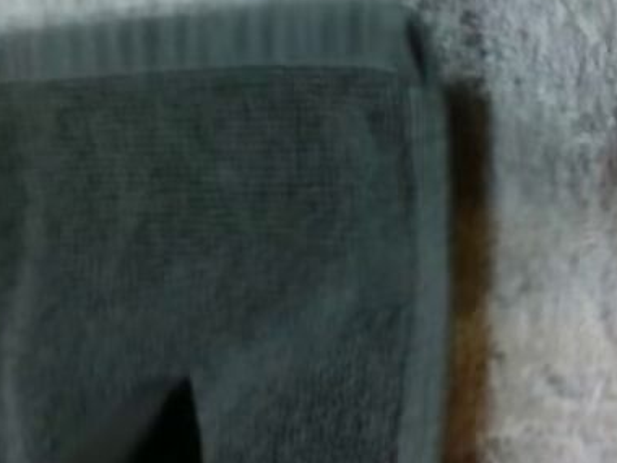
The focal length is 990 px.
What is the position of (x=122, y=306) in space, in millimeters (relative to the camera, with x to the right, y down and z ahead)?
(-50, 20, 275)

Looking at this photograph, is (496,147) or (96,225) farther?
(96,225)

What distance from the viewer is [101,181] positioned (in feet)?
0.912

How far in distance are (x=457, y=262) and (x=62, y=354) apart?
13.2 centimetres

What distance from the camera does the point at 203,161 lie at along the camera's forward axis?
0.255 metres

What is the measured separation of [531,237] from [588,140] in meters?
0.023

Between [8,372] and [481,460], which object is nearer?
[481,460]

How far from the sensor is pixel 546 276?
0.199m

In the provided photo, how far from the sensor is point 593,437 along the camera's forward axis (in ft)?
0.644

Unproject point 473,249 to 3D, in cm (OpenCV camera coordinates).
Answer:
(3.5, 0.4, 21.0)

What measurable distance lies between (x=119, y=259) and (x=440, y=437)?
0.106 metres

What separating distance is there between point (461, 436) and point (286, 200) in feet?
0.228

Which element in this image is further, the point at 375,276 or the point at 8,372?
the point at 8,372

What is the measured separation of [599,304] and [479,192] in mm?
34

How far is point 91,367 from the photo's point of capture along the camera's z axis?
284mm

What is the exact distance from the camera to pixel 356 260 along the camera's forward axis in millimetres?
229

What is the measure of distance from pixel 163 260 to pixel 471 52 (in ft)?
0.342

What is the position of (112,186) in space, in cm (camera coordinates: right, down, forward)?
(-5.3, -1.3, 27.5)

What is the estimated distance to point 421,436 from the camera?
219 millimetres

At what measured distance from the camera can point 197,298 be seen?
25.9cm

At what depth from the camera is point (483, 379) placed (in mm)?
211
